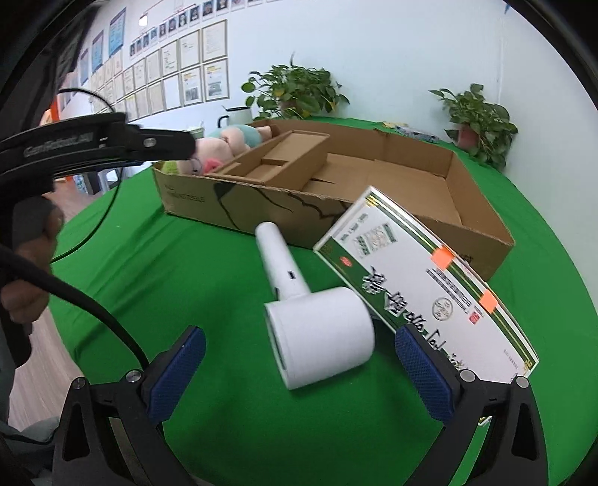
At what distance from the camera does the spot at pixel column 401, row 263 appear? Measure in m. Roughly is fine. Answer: ~0.13 m.
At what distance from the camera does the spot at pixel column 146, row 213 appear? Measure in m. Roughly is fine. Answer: ~0.31 m.
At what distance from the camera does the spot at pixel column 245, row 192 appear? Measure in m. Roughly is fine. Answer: ~0.22 m.
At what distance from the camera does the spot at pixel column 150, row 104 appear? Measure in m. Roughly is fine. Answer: ~1.39 m.
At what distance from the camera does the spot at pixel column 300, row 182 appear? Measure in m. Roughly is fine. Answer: ~0.32 m.
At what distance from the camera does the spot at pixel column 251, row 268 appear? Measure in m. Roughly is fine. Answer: ~0.22 m.
